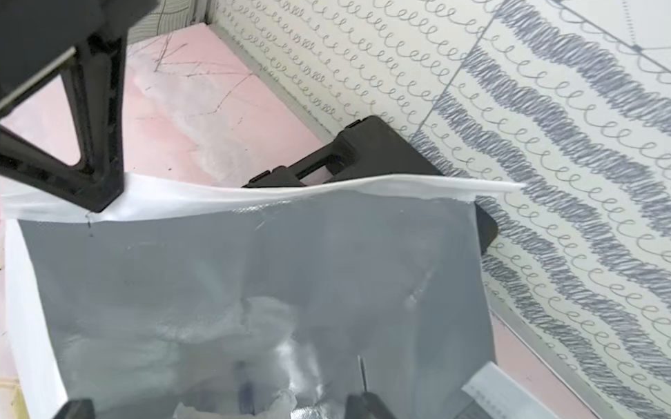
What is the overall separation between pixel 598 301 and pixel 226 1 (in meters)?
0.586

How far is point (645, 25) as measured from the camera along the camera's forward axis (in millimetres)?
419

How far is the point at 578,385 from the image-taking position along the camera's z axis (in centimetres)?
57.8

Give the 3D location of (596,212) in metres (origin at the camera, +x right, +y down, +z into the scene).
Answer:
(0.227, -0.002, 0.503)

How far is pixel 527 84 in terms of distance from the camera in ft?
1.603

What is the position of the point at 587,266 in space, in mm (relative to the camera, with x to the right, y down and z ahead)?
(230, 46, 532)

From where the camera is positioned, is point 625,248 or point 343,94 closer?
point 625,248

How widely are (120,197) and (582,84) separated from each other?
423 millimetres

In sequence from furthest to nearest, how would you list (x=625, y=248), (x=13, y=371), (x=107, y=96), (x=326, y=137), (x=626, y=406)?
(x=326, y=137) > (x=626, y=406) > (x=625, y=248) > (x=13, y=371) > (x=107, y=96)

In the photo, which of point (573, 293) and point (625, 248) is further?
point (573, 293)

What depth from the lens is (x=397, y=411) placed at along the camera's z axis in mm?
311

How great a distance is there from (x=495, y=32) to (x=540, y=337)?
31.5cm

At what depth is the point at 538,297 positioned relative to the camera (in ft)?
1.906

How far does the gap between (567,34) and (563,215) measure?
16.2 cm

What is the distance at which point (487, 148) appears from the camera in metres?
0.540

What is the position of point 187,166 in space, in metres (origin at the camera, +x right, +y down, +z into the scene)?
(-0.174, -0.047, 0.520)

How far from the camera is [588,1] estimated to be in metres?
0.431

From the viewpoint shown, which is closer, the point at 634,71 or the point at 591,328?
the point at 634,71

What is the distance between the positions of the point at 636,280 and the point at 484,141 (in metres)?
0.169

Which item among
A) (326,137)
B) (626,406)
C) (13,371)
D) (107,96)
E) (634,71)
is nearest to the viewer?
(107,96)

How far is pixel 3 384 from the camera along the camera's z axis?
0.333 meters

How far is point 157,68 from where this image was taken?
1.940 ft

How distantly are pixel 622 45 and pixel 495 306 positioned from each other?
28.4 cm
